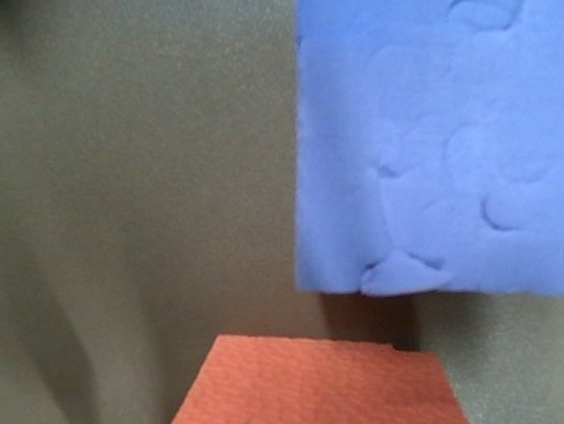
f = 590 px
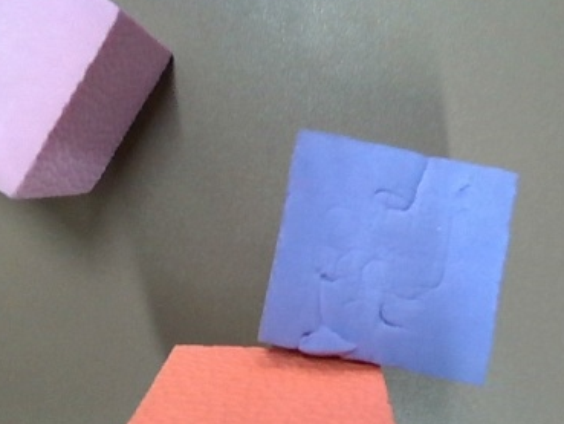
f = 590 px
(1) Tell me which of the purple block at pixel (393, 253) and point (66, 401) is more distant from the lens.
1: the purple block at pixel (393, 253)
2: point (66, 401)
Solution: 2
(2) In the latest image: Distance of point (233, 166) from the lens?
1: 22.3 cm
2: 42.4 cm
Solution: 1
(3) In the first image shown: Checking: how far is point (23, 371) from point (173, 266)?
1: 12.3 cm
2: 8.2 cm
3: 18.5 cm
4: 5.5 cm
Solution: 4
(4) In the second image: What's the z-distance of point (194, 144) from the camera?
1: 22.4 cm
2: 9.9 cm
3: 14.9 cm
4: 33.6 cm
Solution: 1
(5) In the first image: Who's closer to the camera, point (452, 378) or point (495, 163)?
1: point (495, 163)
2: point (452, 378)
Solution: 1
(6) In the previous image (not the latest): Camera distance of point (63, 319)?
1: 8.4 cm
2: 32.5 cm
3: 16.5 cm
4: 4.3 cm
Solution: 3
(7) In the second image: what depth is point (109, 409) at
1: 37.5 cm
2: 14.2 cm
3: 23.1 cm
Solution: 3
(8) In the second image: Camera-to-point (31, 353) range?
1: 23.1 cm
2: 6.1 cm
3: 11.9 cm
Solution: 1
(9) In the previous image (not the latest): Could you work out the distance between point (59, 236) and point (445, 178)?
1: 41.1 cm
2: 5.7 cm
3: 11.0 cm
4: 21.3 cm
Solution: 3
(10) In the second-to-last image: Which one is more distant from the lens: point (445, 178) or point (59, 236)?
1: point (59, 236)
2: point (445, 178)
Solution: 1
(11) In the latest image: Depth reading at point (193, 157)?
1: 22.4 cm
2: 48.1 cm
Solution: 1
